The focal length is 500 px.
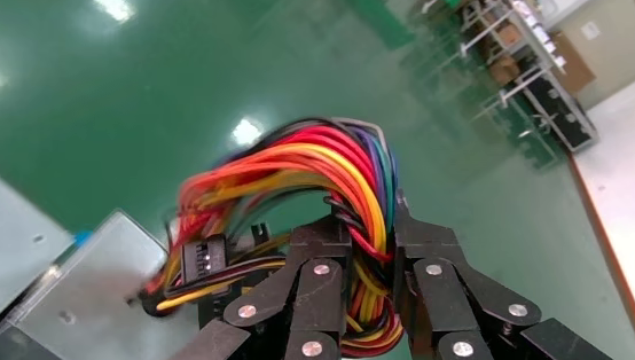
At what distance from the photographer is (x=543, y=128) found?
21.389 feet

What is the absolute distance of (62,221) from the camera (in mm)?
1293

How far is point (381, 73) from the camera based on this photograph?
3.68 m

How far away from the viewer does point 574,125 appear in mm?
6363

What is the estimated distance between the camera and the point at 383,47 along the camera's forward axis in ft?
13.21

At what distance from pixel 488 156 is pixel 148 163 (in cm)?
377.3

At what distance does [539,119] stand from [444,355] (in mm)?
7048

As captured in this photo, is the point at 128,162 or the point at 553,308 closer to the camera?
the point at 128,162

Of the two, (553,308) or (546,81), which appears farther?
(546,81)

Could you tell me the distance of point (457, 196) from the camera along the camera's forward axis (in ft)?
11.76

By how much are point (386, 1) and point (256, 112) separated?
3085 mm

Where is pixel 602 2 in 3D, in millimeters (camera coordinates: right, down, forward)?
(3462, -2150, 6002)

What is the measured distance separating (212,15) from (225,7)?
0.15 metres

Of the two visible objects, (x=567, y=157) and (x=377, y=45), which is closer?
(x=377, y=45)

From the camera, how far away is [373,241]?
0.13m

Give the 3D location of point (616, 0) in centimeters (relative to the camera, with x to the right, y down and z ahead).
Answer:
(359.8, -215.9, 594.3)

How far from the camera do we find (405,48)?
4.49m
